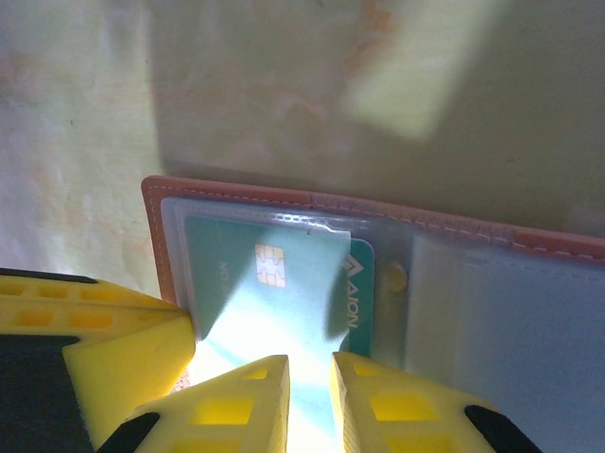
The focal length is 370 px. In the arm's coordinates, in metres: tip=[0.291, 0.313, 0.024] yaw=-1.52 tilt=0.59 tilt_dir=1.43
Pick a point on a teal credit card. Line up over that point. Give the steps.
Teal credit card: at (275, 284)
Spot straight below the gripper: (325, 355)
Error right in the image ~ -0.014 m
Error up in the image ~ 0.019 m
Image right, in the arm's axes = (cos(yaw), sin(yaw)) = (cos(-1.52), sin(-1.52)) = (0.051, -0.999)
Image up, in the arm's axes = (-sin(yaw), cos(yaw)) = (0.999, 0.051)
Move = error right * image right + error up * image up = -0.014 * (0.051, -0.999) + 0.019 * (0.999, 0.051) = (0.018, 0.015) m
New position = tip + move = (0.291, 0.313) + (0.018, 0.015) = (0.309, 0.328) m
Length of the move = sqrt(0.018**2 + 0.015**2) = 0.023 m
Lined up already (within 0.02 m)? 0.023 >= 0.02, so no
